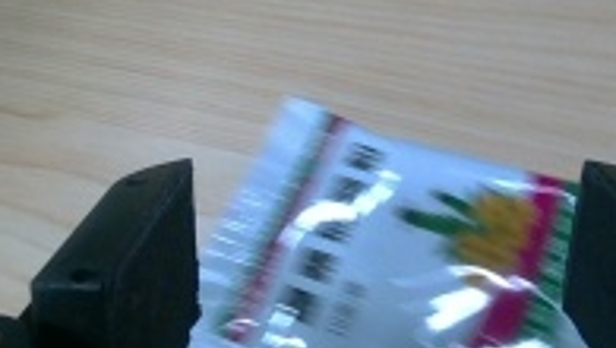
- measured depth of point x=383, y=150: 0.166 m.
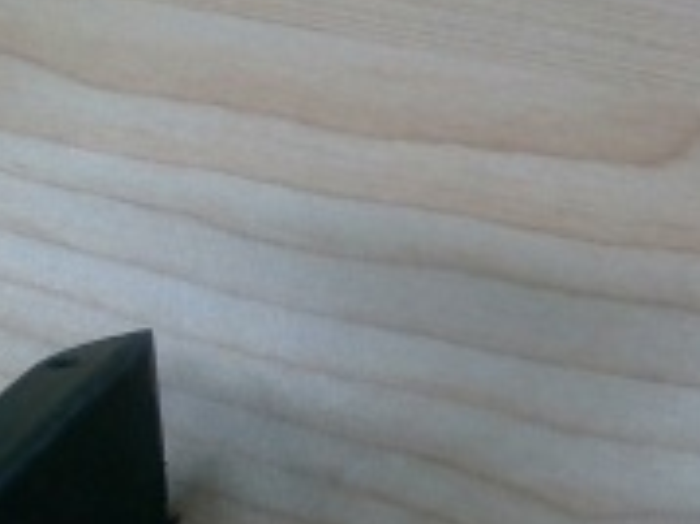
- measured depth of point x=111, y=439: 0.078 m.
